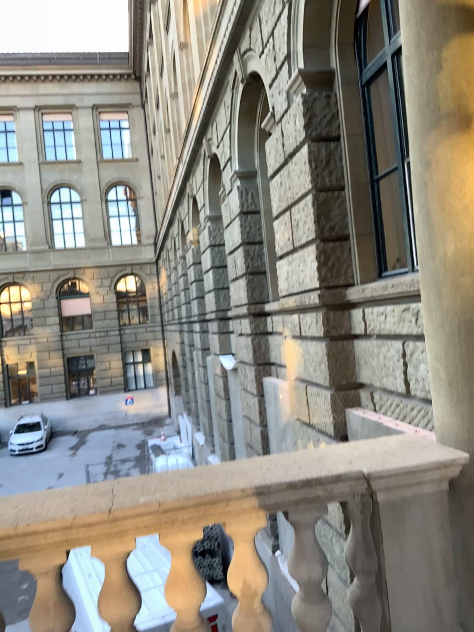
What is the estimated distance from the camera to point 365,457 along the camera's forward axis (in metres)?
1.91

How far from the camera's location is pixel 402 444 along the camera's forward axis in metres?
2.00

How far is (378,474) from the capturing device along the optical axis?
6.05ft

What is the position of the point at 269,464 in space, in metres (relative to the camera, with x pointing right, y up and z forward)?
(0.12, -0.56, 1.89)

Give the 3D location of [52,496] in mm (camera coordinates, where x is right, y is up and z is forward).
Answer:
(-614, -624, 1752)

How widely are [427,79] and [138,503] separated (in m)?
1.89

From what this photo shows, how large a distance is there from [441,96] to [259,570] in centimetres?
187

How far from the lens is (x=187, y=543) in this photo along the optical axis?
182 centimetres

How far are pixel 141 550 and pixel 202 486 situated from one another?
1.01 ft

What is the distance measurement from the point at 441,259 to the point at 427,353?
1.26 ft

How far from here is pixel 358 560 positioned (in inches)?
76.7

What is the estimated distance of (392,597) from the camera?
188 cm

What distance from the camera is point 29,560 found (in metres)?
1.70

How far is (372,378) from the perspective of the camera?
4.64 metres

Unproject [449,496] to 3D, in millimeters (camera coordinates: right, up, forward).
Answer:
(826, -725, 2035)

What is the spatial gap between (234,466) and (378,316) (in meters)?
2.96

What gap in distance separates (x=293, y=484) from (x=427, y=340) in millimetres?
799

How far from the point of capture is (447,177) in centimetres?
197
